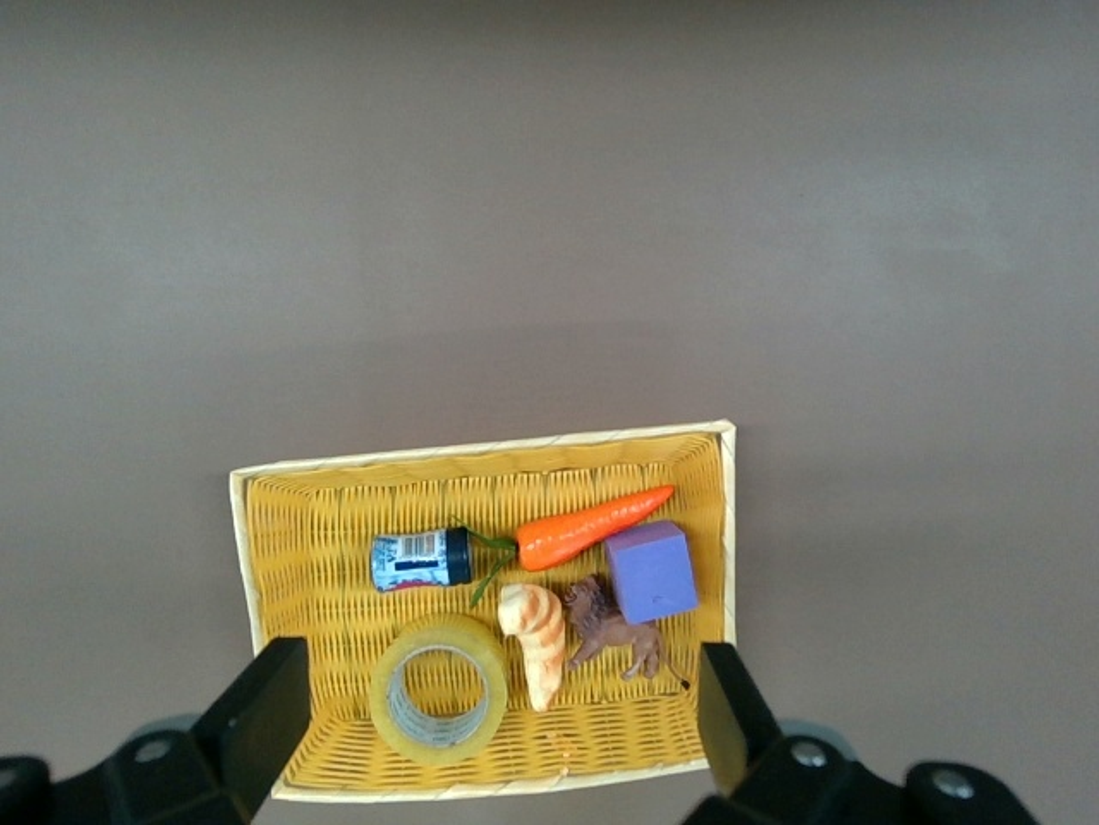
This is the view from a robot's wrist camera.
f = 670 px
**Question:** At what distance from the camera does the small bottle appear?
**Answer:** 53.0 cm

**Question:** What width must the gripper clear to close on the tape?
**Answer:** 11.1 cm

**Question:** How much length does the small bottle have?
**Answer:** 7.8 cm

**Question:** Am I right that the yellow basket is wider than 70 cm? (yes/no)
**Answer:** no

**Question:** Judging by the image, how wide do you think the small bottle is?
**Answer:** 4.1 cm

**Question:** How far off is the yellow basket from whoever took this picture?
**Answer:** 56.2 cm

**Question:** How far into the scene is the tape, counting from the camera?
**Answer:** 54.3 cm

